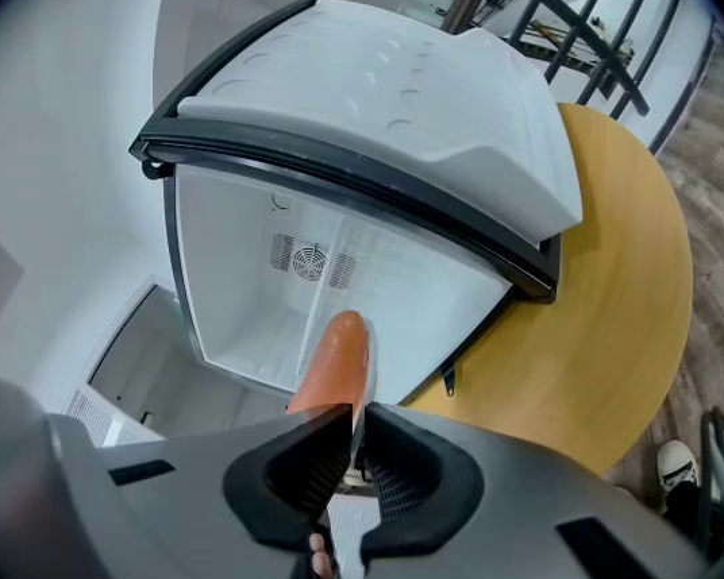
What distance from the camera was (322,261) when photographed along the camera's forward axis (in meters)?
0.428

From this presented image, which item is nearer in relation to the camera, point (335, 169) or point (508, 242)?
point (335, 169)

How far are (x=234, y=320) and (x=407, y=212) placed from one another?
0.431 m

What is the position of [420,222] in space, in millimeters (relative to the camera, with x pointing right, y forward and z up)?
(44, 147, 51)

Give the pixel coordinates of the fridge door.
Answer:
(391,96)

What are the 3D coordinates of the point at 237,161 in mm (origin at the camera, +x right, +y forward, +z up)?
(-93, 127, 98)

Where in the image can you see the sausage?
(334,362)

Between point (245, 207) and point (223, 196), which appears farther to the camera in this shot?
point (245, 207)

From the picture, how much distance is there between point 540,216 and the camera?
134 mm

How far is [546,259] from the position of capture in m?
0.162

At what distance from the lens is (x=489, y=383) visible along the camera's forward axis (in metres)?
0.238

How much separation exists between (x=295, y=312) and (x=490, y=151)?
1.669 ft

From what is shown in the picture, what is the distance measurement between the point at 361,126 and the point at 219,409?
3754 millimetres

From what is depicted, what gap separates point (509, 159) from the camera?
108 mm

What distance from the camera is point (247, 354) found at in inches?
15.49

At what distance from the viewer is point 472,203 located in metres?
0.147

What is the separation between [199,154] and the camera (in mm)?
124

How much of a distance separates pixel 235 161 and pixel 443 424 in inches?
8.27

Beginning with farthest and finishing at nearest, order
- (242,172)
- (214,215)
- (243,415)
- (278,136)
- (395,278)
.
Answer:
(243,415) → (395,278) → (214,215) → (242,172) → (278,136)
